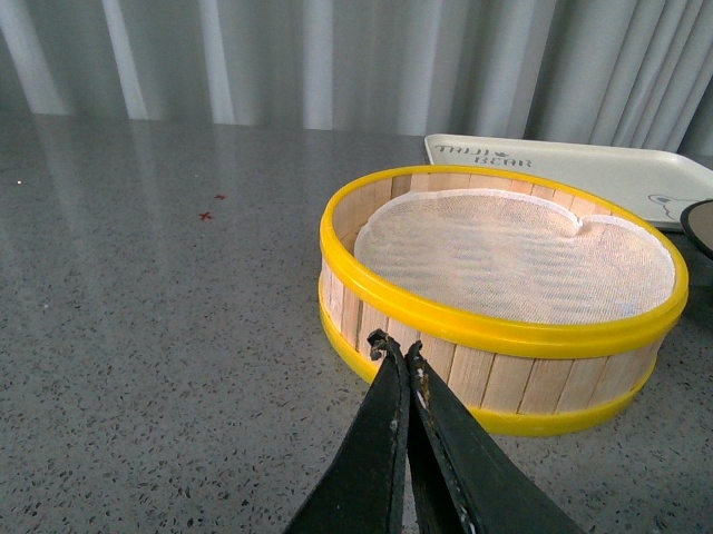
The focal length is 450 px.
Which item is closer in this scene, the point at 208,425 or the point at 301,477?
the point at 301,477

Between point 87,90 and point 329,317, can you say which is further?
point 87,90

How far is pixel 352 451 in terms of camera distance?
0.223ft

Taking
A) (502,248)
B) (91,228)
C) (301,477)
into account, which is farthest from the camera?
(91,228)

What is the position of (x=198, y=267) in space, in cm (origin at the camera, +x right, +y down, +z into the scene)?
(-12.0, -0.5, 33.9)

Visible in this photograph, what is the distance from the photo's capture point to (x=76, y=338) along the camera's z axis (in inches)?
10.39

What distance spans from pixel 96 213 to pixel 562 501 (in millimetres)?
429

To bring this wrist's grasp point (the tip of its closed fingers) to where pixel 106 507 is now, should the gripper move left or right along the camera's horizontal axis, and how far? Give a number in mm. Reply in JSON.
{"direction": "left", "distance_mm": 111}

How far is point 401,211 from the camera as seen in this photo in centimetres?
35.2

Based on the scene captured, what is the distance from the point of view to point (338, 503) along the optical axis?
59 mm

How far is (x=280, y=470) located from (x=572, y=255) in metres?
0.253

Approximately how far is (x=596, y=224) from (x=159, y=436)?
0.317 m

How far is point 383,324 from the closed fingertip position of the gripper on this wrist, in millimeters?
118

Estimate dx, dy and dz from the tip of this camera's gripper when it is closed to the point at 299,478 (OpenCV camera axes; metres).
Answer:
(-0.034, 0.069, 0.093)

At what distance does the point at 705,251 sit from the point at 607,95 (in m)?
0.455

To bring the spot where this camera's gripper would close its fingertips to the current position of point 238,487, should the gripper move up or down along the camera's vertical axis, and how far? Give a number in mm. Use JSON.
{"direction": "down", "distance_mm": 71}

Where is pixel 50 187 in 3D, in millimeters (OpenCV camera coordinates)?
(-319, -90, 460)

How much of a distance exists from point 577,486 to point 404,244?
184 millimetres

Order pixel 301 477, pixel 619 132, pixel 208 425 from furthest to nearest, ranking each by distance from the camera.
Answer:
pixel 619 132
pixel 208 425
pixel 301 477

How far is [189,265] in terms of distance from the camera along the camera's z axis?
1.121ft

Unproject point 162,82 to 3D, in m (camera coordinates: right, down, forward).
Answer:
(-0.300, -0.295, 0.682)

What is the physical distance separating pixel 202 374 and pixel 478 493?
0.696 ft

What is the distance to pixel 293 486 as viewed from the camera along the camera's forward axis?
19.2cm

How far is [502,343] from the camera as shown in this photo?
192 mm

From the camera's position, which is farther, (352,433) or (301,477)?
(301,477)

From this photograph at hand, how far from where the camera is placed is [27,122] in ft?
2.191

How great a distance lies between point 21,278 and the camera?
31.7cm
